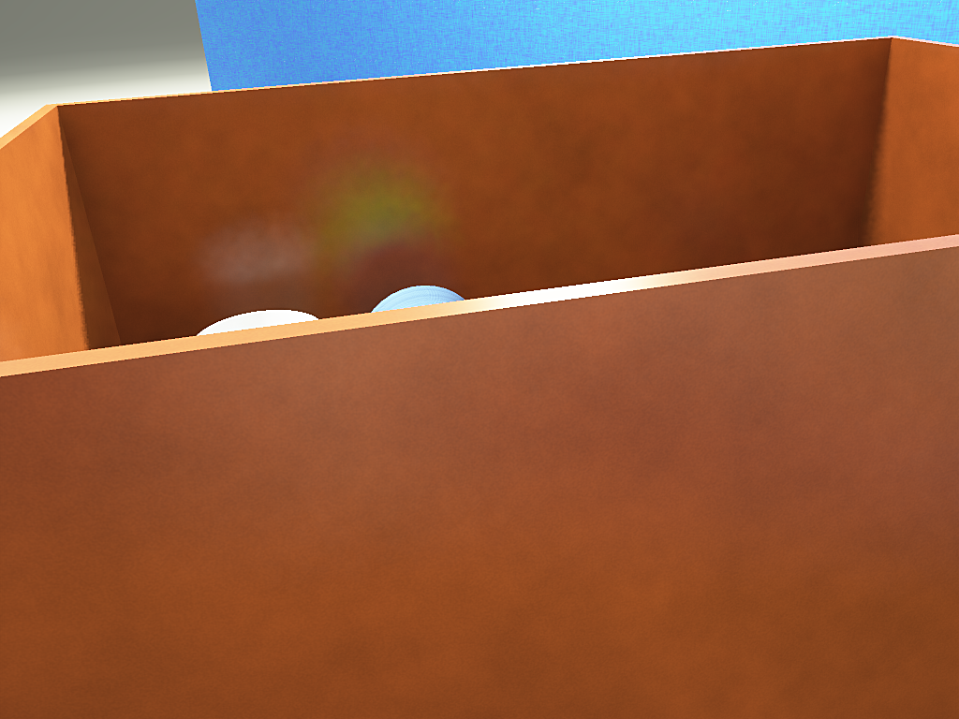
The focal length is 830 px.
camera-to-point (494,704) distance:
26 cm
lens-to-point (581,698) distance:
27 cm
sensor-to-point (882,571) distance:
28 cm
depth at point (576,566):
24 cm
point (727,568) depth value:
26 cm
